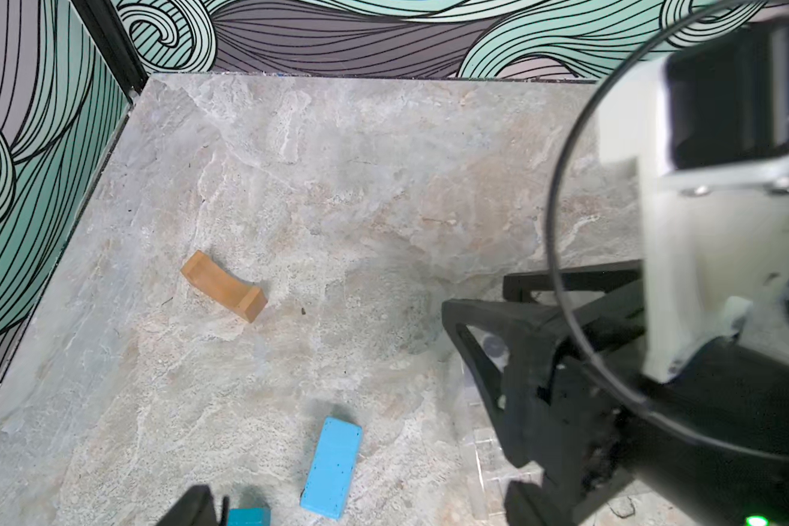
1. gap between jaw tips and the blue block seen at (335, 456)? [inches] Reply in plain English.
About 7.7 inches straight-line.
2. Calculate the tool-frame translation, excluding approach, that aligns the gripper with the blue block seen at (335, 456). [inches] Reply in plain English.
The gripper should go 0.7 inches to the left and 5.6 inches down.
